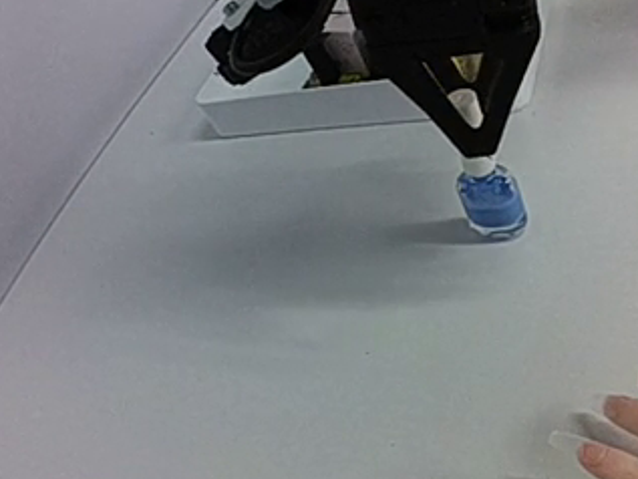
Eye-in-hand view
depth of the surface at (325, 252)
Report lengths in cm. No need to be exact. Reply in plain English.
From the viewpoint of this photo, the surface at (325, 252) is 42 centimeters away.

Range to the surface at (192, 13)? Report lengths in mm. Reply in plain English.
Measured from the camera, the surface at (192, 13) is 793 millimeters away.

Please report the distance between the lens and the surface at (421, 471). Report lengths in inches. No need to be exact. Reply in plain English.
The camera is separated from the surface at (421, 471) by 12 inches.

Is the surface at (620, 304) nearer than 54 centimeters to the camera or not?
Yes.

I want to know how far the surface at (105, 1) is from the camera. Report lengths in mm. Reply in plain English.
Looking through the camera, the surface at (105, 1) is about 675 millimeters away.

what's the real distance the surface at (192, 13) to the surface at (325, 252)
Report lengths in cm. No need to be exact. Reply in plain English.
The estimated distance from the surface at (325, 252) to the surface at (192, 13) is 50 centimeters.

